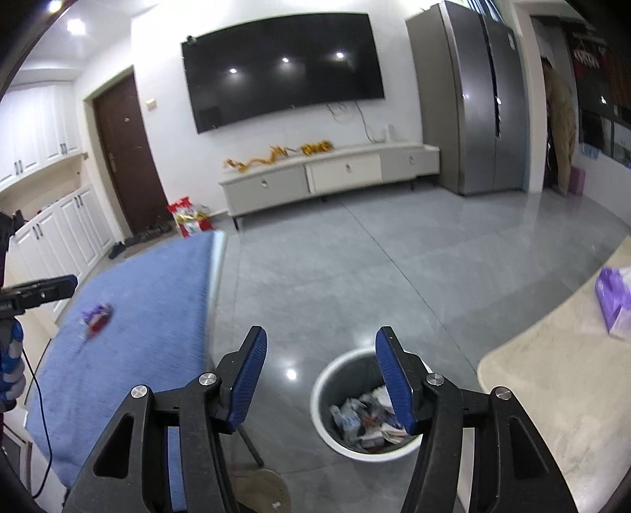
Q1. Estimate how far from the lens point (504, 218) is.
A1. About 134.8 centimeters

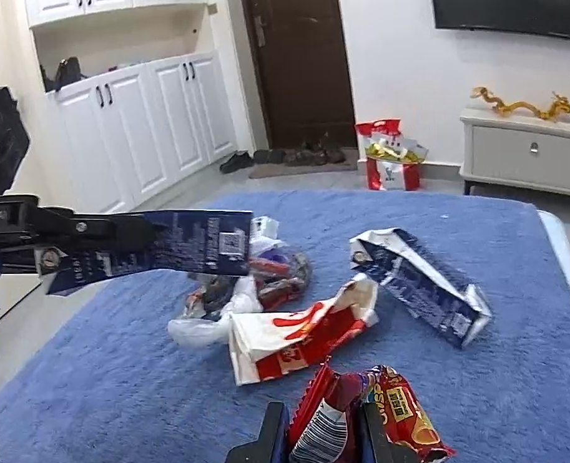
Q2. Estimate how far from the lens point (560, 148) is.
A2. About 132.2 centimeters

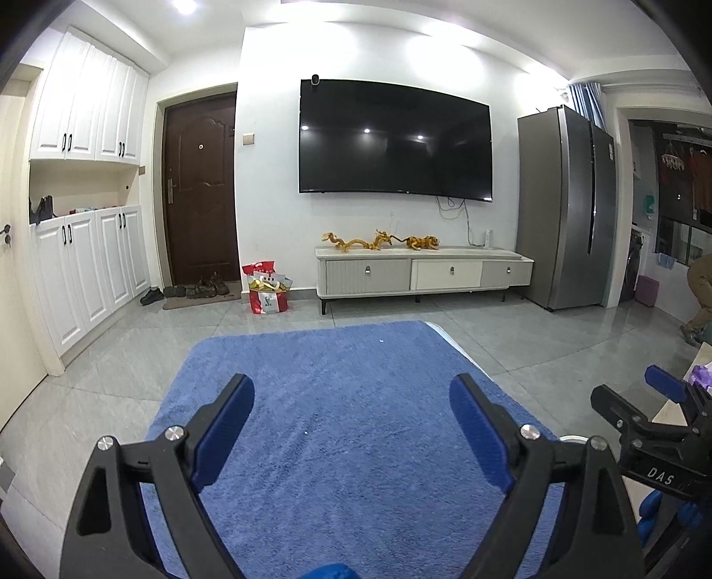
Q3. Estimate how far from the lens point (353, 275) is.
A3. About 183.0 centimeters

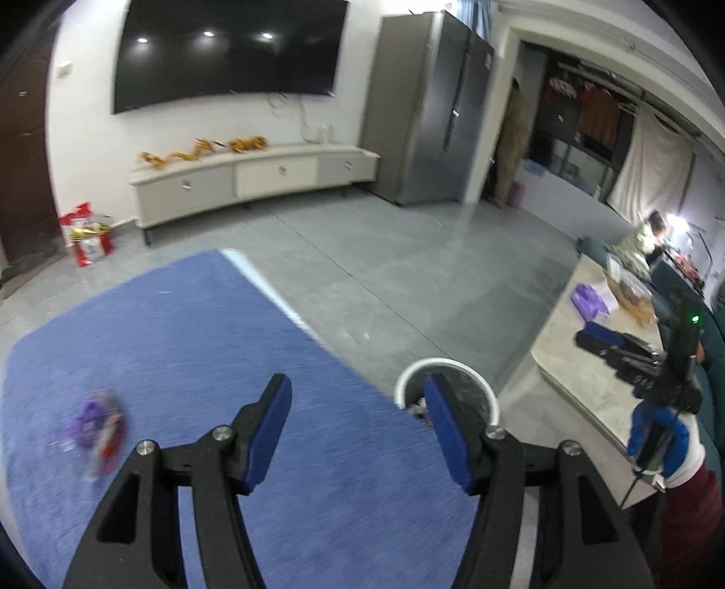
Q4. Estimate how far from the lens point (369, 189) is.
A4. About 228.8 centimeters

